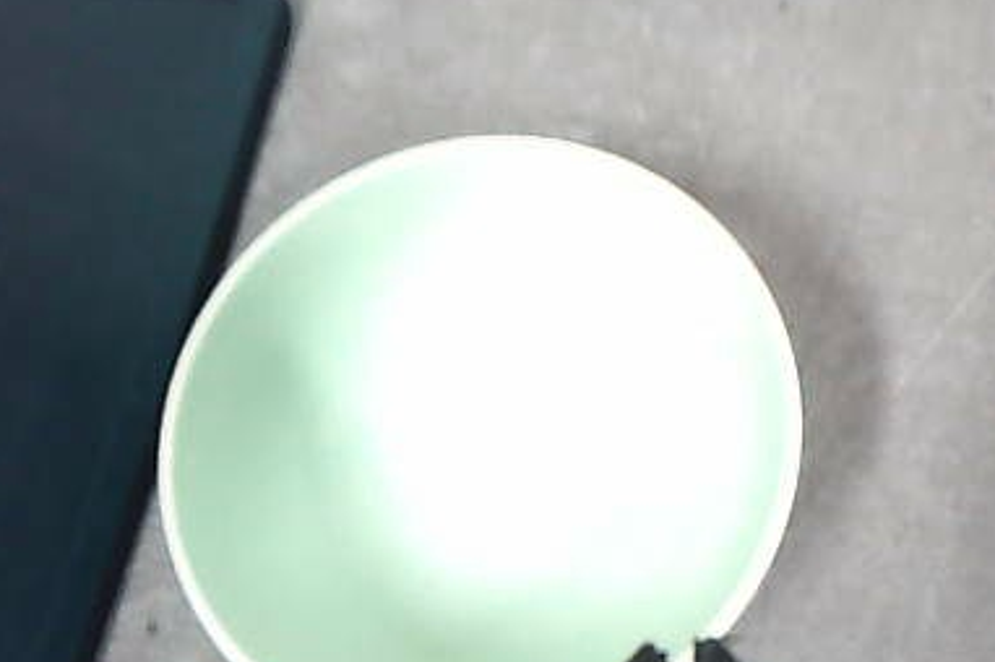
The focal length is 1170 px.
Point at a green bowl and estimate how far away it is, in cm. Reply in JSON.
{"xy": [483, 420], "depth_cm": 30.6}
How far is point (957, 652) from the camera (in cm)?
28.1
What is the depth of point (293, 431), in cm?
29.1
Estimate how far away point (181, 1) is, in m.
0.347
